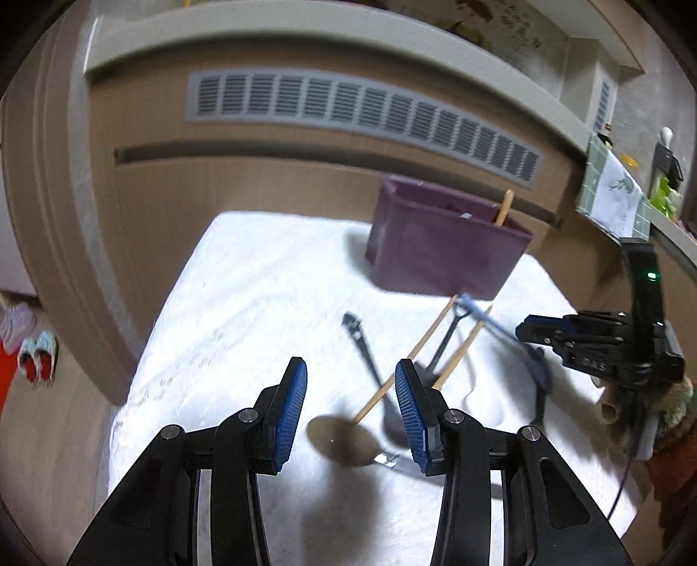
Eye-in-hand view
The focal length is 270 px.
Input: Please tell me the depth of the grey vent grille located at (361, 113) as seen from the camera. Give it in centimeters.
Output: 30.2
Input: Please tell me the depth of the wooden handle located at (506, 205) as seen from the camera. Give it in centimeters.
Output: 30.5
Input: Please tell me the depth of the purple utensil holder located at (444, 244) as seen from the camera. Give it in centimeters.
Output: 25.6
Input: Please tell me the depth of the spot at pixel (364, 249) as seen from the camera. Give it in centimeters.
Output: 35.4
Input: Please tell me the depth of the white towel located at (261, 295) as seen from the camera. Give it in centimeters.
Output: 24.6
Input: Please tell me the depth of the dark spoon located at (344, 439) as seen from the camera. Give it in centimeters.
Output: 16.0
